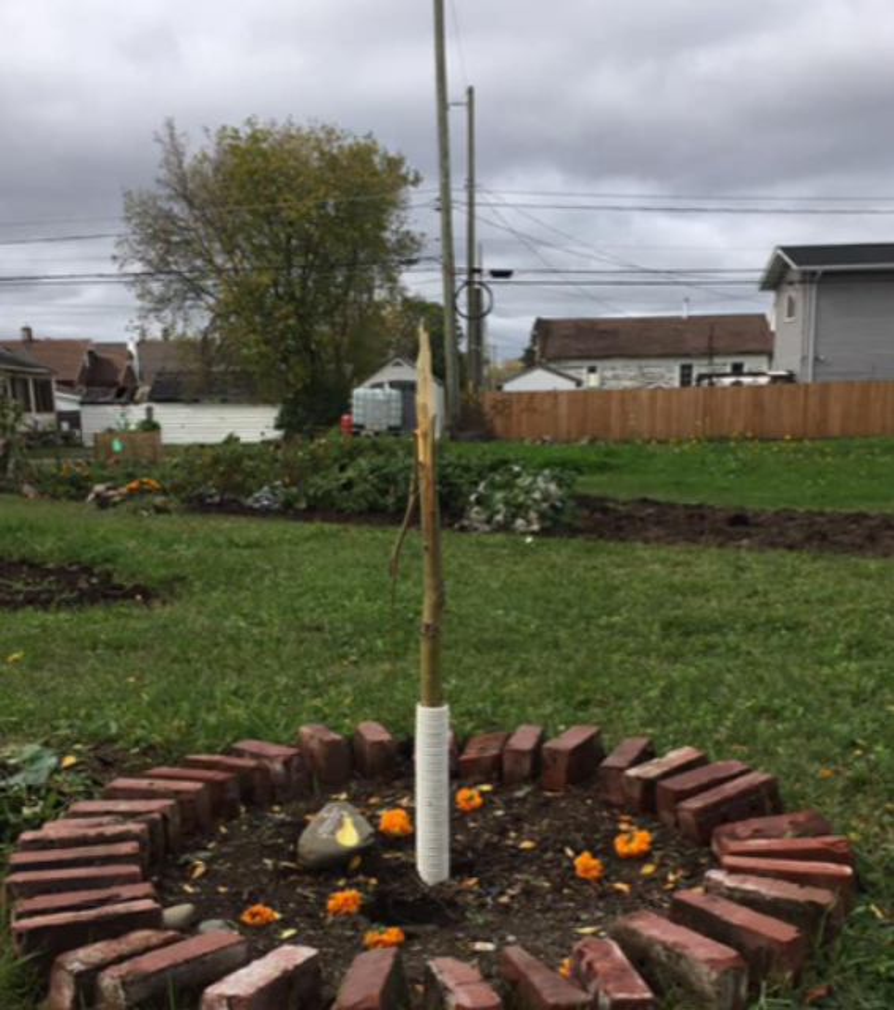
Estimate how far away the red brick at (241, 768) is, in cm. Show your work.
Opposite edges: (190, 754), (269, 802)
Physical span ≈ 25.2 cm
Span in pixels = √((269 - 190)² + (802 - 754)²) = 92 px
Focal length ≈ 970 px
Distance = focal length × physical span / span in pixels = 970 × 25.2 / 92 = 265.7 cm
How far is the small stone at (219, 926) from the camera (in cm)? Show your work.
Opposite edges: (196, 928), (236, 928)
Physical span ≈ 8.2 cm
Span in pixels = 236 - 196 = 40 px
Distance = focal length × physical span / span in pixels = 970 × 8.2 / 40 = 198.8 cm
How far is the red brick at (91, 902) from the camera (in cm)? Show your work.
Opposite edges: (11, 910), (154, 888)
Physical span ≈ 28.9 cm
Span in pixels = √((154 - 11)² + (910 - 888)²) = 145 px
Distance = focal length × physical span / span in pixels = 970 × 28.9 / 145 = 193.3 cm
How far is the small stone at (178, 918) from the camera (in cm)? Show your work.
Opposite edges: (161, 916), (195, 916)
Physical span ≈ 6.8 cm
Span in pixels = 195 - 161 = 34 px
Distance = focal length × physical span / span in pixels = 970 × 6.8 / 34 = 194.0 cm
